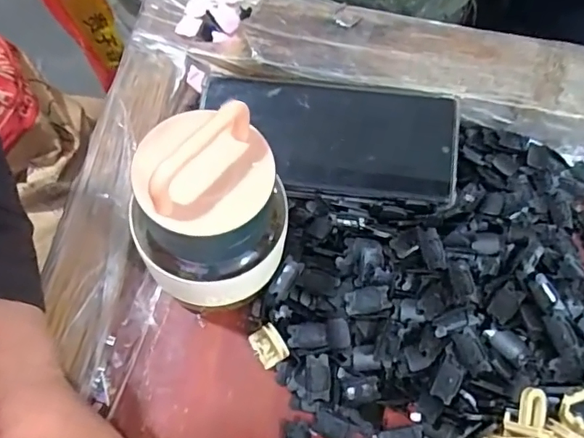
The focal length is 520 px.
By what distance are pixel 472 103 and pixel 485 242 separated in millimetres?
98

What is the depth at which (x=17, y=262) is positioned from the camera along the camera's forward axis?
0.844 ft

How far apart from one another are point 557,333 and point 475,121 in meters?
0.146

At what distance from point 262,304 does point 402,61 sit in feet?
0.608

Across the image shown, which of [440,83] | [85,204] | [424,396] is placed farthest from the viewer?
[440,83]

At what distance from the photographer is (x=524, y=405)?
27.3cm

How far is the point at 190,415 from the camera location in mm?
285

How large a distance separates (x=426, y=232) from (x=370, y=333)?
0.065 metres

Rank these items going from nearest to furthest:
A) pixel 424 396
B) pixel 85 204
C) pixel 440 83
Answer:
pixel 424 396, pixel 85 204, pixel 440 83

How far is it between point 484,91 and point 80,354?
29.1cm

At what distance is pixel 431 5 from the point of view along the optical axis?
18.37 inches

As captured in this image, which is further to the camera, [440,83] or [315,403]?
[440,83]

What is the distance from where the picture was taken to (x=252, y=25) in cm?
35.9

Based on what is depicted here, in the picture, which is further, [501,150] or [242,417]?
[501,150]

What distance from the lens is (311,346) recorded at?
0.289 metres

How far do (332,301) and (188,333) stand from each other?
85mm

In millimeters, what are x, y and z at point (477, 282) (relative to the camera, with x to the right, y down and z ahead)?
(102, 35, 289)

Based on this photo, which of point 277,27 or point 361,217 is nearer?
point 361,217

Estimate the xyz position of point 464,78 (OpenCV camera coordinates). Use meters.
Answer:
(0.114, -0.093, 0.347)

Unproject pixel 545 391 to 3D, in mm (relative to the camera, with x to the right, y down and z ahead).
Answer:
(133, 91, 275)

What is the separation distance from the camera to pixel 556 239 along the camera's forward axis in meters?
0.324

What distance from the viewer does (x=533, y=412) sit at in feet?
0.894

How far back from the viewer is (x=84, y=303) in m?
0.291
